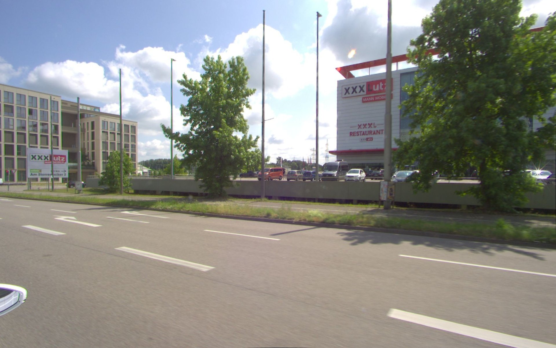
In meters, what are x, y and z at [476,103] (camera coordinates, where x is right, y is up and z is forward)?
(7.16, 2.61, 10.26)

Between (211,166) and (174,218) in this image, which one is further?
(211,166)

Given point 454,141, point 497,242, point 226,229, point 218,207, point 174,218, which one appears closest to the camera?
point 497,242

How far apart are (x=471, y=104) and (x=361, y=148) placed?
6353cm

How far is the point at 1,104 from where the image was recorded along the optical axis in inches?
3073

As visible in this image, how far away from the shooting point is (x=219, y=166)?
20.7m

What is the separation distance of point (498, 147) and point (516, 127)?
2.60m

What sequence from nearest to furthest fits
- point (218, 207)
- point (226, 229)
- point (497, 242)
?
point (497, 242)
point (226, 229)
point (218, 207)

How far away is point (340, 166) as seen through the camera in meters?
35.5

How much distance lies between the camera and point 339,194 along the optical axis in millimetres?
21268

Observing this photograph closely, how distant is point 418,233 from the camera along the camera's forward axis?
27.1 ft

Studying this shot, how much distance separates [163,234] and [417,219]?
8.72m

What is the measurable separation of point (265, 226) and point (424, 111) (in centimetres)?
1068

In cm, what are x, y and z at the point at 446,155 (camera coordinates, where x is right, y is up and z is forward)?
(623, 85, 1050)

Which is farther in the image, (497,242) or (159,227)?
(159,227)

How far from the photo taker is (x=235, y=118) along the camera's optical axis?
2011 cm

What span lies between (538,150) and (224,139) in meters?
15.4

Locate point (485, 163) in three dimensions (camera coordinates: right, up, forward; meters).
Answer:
(8.82, 0.62, 12.11)

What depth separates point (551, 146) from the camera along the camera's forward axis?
12.0m

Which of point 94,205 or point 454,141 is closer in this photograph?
point 454,141

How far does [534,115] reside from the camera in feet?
35.9

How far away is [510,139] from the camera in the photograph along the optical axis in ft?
34.6

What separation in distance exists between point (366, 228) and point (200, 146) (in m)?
13.2
